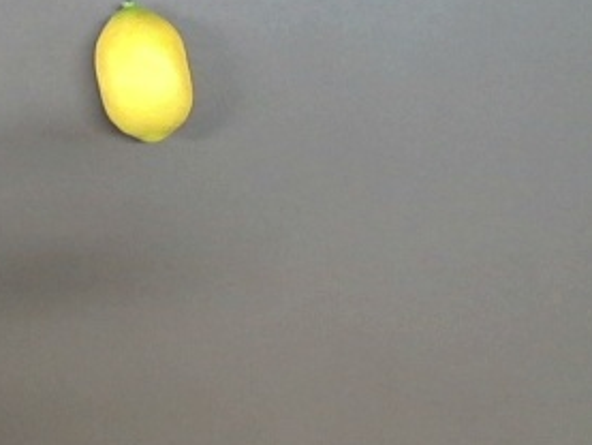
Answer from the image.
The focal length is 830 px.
Input: Find the distance between the lemon seen at x=144, y=73 and the camera. Answer in a sentence.
Output: The image puts the lemon seen at x=144, y=73 at a depth of 50.0 centimeters.
Input: Can you measure the point at x=437, y=272 to the lemon seen at x=144, y=73? Answer in a sentence.
Output: The actual distance between the point at x=437, y=272 and the lemon seen at x=144, y=73 is close to 26.4 centimeters.
Input: Compute the depth of the point at x=304, y=227 in camera coordinates. Answer in a sentence.
Output: Along the camera's viewing axis, the point at x=304, y=227 is 60.3 centimeters out.
Input: How far back from the lens is the point at x=347, y=148? Answer in a sentence.
Output: Along the camera's viewing axis, the point at x=347, y=148 is 59.3 centimeters out.
Input: How far is the point at x=411, y=347 from where the picture was taken? Answer in a sentence.
Output: The estimated depth of the point at x=411, y=347 from the camera is 63.8 centimeters.
Input: If I'm looking through this camera, how far away is the point at x=325, y=67? Answer in a sentence.
Output: The point at x=325, y=67 has a depth from the camera of 57.7 centimeters.
